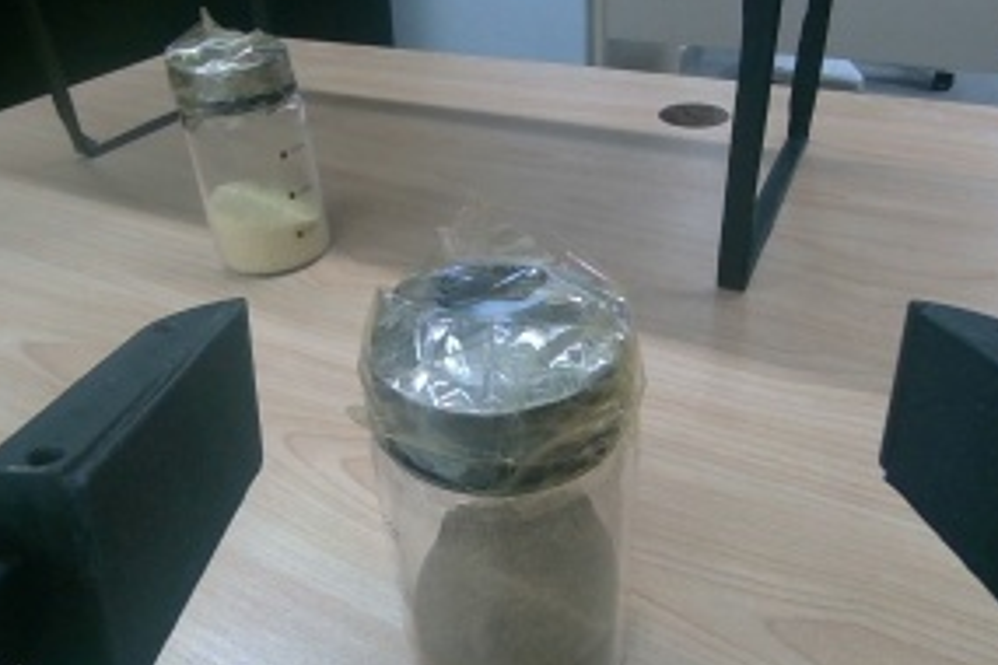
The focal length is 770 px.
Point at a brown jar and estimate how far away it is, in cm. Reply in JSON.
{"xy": [509, 481], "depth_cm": 16.3}
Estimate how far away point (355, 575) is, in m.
0.28
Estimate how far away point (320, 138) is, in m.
0.67
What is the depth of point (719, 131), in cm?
62.0
